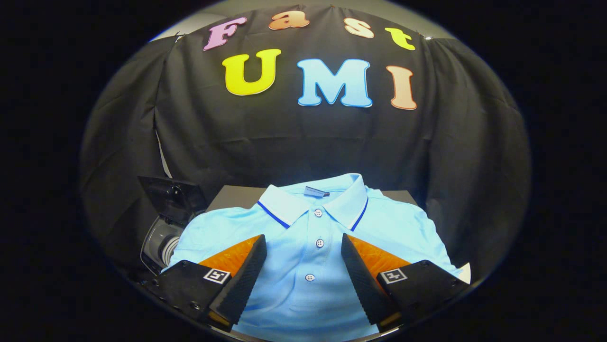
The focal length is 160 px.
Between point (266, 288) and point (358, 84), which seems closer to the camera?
point (266, 288)

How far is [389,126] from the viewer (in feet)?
2.116

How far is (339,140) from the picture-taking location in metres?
0.729

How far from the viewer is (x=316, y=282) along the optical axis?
4.53 inches

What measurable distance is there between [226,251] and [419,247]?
0.216m

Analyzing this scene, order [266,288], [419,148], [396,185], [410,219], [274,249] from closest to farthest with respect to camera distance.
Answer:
[266,288], [274,249], [410,219], [419,148], [396,185]

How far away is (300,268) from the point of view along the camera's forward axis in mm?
129

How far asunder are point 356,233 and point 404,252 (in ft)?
0.222

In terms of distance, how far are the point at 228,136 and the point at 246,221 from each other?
0.726m

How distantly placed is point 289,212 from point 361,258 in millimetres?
114

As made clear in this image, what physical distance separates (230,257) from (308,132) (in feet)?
2.348

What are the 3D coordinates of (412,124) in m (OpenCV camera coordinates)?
(0.532, -0.310, 0.613)

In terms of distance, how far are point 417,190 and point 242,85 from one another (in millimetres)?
1157

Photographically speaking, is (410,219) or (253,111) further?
(253,111)

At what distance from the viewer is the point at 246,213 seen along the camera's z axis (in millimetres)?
199

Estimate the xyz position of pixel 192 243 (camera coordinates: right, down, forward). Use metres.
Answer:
(-0.150, 0.098, 0.141)

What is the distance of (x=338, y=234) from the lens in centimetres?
16.2

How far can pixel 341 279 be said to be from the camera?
116 millimetres

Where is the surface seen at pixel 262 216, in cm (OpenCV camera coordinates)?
(-6.0, 6.0, 19.5)

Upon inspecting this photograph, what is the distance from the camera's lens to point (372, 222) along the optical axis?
18.8 centimetres

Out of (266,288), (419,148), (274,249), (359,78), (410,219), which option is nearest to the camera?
(266,288)

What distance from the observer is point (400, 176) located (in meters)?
0.773

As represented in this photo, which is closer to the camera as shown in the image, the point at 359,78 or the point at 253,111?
the point at 359,78
